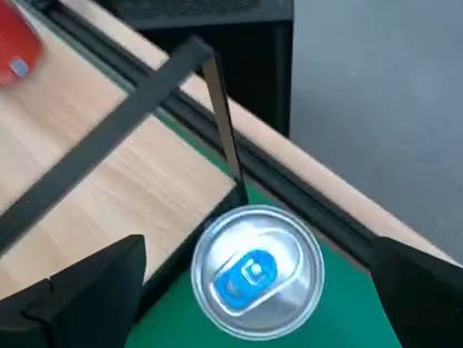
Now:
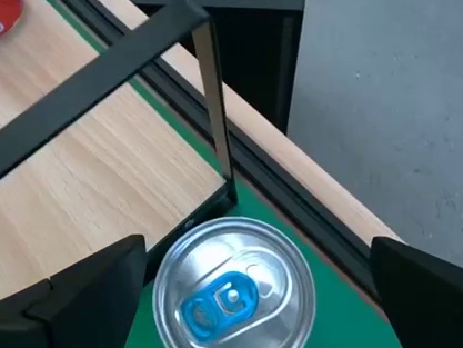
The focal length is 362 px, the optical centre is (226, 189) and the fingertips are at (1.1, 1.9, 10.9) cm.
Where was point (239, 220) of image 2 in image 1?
[256, 208]
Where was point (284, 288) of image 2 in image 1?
[297, 259]
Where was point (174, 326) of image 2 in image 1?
[211, 298]
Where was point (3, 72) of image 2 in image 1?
[30, 106]
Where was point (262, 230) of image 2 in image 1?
[276, 215]
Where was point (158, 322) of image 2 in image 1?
[198, 296]
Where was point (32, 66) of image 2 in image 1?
[56, 98]
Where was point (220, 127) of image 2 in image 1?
[229, 138]
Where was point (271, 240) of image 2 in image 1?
[284, 223]
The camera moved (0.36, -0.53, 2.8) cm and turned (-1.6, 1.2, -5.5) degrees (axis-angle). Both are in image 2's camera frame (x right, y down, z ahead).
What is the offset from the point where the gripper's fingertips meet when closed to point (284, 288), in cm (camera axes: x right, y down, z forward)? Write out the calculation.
Same point in image 1: (297, 259)
Lens distortion: small
Without the rotation = (297, 259) rotated by (1.6, -1.2, 5.5) degrees = (282, 254)
Shift in y = 254 − 288 = -34 px
Pixels from centre = 254 − 189 = 65 px
Depth = (focal length × move down − pixels from centre × move ahead) / shift = (362 × (-0.53) − 65 × 2.8) / (-34) = (-191.86 − 182) / (-34) = -373.86 / (-34) = 11.0 cm
Right of the camera = (x − centre x) × depth / focal length = (284 − 226) × 11.0 / 362 = 1.8 cm
Down from the camera = (y − centre y) × depth / focal length = (288 − 189) × 11.0 / 362 = 3.0 cm
Offset = (right, down, depth) − fingertips = (1.8, 3.0, 11.0) − (1.1, 1.9, 10.9) = (0.7, 1.1, 0.1) cm
Between the fingers? maybe
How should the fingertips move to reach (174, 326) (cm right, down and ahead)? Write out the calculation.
Same point in image 1: (211, 298)
Lens distortion: small
Without the rotation = (211, 298) rotated by (1.6, -1.2, 5.5) degrees = (194, 285)
Shift in y = 285 − 326 = -41 px
Pixels from centre = 285 − 189 = 96 px
Depth = (focal length × move down − pixels from centre × move ahead) / shift = (362 × (-0.53) − 96 × 2.8) / (-41) = (-191.86 − 268.8) / (-41) = -460.66 / (-41) = 11.2 cm
Right of the camera = (x − centre x) × depth / focal length = (174 − 226) × 11.2 / 362 = -1.6 cm
Down from the camera = (y − centre y) × depth / focal length = (326 − 189) × 11.2 / 362 = 4.2 cm
Offset = (right, down, depth) − fingertips = (-1.6, 4.2, 11.2) − (1.1, 1.9, 10.9) = (-2.7, 2.3, 0.3) cm
Between the fingers? no
